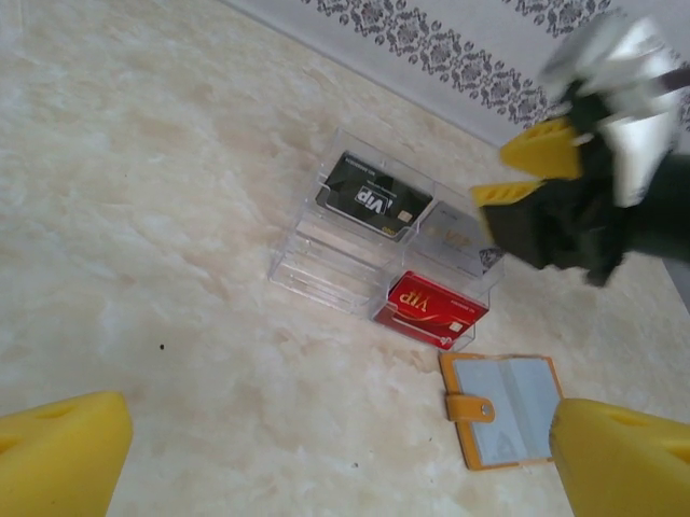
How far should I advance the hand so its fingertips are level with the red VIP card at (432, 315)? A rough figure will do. Close to 26 centimeters.
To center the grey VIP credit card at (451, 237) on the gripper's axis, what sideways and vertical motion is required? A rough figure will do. Move the gripper 10 centimeters right and 8 centimeters down.
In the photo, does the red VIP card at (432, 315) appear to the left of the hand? No.
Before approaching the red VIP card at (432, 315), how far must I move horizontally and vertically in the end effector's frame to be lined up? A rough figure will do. The in-plane displacement from the gripper axis to the red VIP card at (432, 315) amounts to 8 centimeters right and 14 centimeters down.
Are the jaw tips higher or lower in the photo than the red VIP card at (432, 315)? The jaw tips are lower in the photo.
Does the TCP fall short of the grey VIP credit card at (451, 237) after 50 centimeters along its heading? No.
